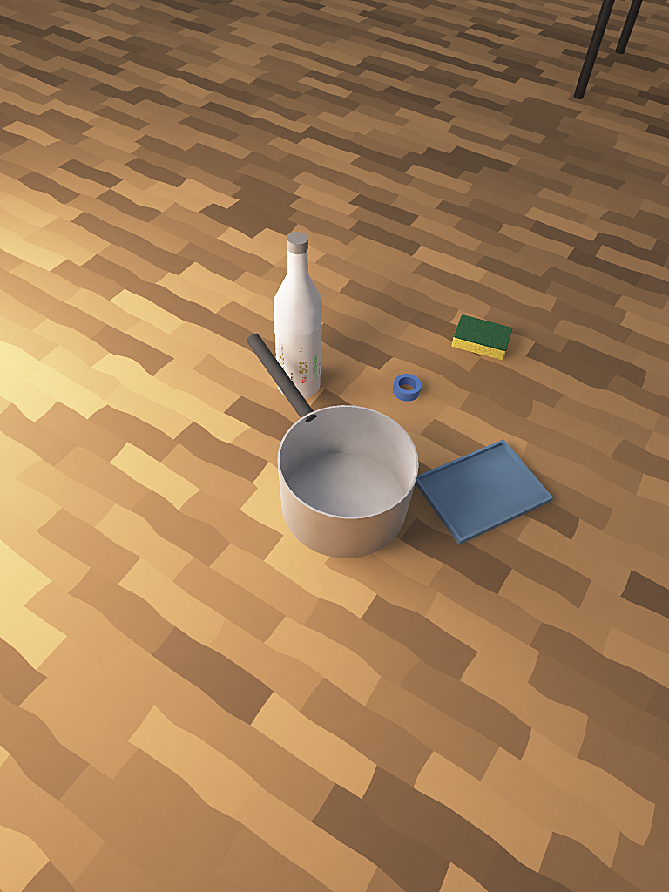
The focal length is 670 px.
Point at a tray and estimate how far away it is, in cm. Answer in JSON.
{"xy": [482, 490], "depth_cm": 105.4}
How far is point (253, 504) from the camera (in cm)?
102.5
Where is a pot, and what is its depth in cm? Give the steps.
Position in the image: (341, 472)
Opposite edges: (277, 451), (399, 426)
Size in pixels = √((399 − 277)² + (451 − 426)²) = 125 px
True size ≈ 18.5 cm
Depth = focal length × true size ÷ size in pixels = 670 × 18.5 ÷ 125 = 99.2 cm
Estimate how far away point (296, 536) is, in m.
0.99
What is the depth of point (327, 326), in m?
1.28
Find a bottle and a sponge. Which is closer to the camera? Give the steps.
Bottle: pixel (299, 320), depth ≈ 101.8 cm
Sponge: pixel (482, 337), depth ≈ 123.2 cm
Compare the depths: 101.8 < 123.2
Closer: bottle
